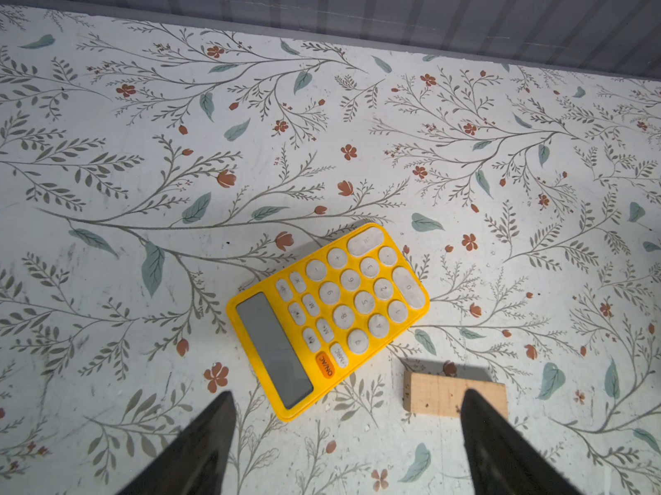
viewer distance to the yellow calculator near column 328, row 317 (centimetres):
20.7
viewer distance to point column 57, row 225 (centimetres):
22.5
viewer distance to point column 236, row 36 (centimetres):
31.2
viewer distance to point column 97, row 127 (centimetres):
25.7
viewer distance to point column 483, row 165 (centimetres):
29.1
